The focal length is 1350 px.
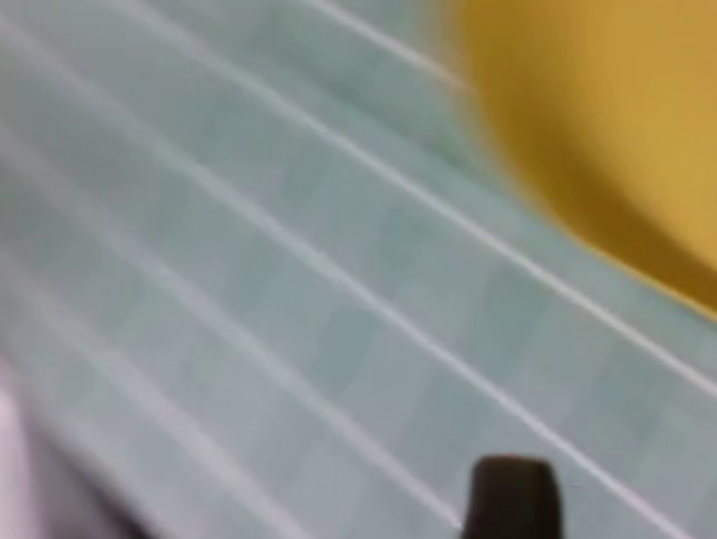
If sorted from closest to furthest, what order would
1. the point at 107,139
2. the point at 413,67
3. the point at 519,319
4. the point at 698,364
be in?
the point at 698,364
the point at 519,319
the point at 413,67
the point at 107,139

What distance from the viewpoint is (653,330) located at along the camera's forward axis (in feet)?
1.372

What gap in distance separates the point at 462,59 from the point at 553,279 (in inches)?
3.32

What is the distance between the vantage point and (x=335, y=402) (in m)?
0.478

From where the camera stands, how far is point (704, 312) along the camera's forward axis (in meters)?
0.407

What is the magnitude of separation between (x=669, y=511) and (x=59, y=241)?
0.291m

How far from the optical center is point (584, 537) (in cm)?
41.5

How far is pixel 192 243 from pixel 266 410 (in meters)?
0.079

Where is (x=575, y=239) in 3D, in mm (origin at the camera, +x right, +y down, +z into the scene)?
(67, -9, 415)

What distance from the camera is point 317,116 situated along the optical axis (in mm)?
512

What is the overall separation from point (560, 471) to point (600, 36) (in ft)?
0.481

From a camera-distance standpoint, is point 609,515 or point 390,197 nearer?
point 609,515

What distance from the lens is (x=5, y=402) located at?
1.894 ft

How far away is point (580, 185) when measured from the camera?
437 millimetres

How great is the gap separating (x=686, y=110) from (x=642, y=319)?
69mm

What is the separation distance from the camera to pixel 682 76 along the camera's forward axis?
433 mm

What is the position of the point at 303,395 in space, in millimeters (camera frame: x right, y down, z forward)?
(-19, 45, 487)

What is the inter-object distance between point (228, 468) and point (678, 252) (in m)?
0.184

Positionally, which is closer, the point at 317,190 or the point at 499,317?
the point at 499,317

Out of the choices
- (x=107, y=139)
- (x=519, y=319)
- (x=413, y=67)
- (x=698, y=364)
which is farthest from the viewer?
(x=107, y=139)

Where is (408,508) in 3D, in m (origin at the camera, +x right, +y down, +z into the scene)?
(0.017, 0.079, 0.452)

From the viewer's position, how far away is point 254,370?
0.502 m

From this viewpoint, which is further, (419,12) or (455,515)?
(419,12)
